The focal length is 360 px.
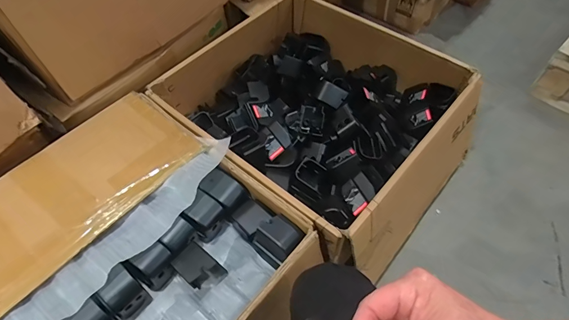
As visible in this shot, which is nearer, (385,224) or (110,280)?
(110,280)

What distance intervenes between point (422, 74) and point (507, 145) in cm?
38.0

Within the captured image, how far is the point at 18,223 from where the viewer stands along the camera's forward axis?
1.989ft

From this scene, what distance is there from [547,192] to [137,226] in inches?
41.92

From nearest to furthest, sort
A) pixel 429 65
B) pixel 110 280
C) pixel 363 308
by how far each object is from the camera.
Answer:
pixel 363 308 < pixel 110 280 < pixel 429 65

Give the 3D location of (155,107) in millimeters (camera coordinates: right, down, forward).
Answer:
(-288, -117, 783)

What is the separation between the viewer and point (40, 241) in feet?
1.935

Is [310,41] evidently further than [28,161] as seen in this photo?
Yes

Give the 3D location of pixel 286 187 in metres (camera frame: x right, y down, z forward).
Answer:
(0.004, 0.059, 0.755)

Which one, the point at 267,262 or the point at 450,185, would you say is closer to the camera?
the point at 267,262

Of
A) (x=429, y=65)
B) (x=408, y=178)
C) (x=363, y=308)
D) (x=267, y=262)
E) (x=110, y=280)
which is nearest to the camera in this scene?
(x=363, y=308)

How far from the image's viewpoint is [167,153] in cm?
70.2

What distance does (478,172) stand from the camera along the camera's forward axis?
1.015 metres

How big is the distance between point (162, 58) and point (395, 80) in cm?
63.8

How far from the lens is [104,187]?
2.156ft

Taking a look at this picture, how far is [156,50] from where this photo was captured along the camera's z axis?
0.870m

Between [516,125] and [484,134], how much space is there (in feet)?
0.427

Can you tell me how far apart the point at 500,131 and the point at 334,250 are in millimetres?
780

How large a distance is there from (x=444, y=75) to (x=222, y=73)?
0.652m

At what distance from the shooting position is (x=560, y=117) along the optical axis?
114.9cm

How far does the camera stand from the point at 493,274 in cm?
86.0

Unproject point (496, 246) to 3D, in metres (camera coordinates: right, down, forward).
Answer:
(0.522, 0.213, 0.889)

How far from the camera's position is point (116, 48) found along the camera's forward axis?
80.3 centimetres
